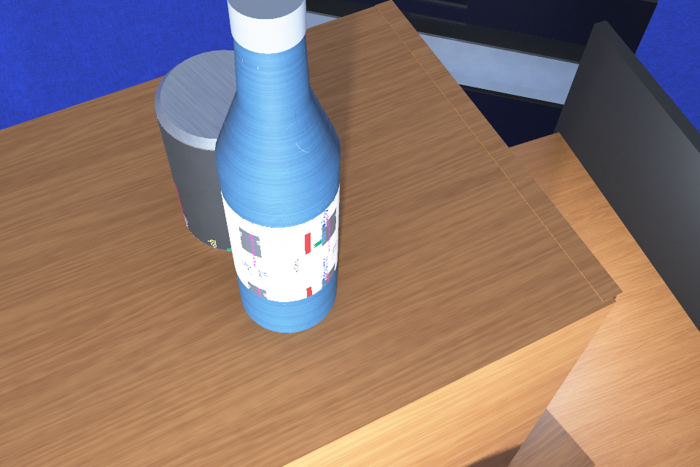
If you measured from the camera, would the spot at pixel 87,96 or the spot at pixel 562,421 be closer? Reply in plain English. Between the spot at pixel 87,96 and the spot at pixel 562,421, the lens is nearest to the spot at pixel 562,421.
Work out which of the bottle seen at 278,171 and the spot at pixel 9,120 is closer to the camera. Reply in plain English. Out of the bottle seen at 278,171 and the spot at pixel 9,120, closest to the camera is the bottle seen at 278,171.
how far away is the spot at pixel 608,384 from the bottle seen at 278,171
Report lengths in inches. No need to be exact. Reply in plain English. The real-world distance between the bottle seen at 278,171 and the spot at pixel 608,384 is approximately 33 in.
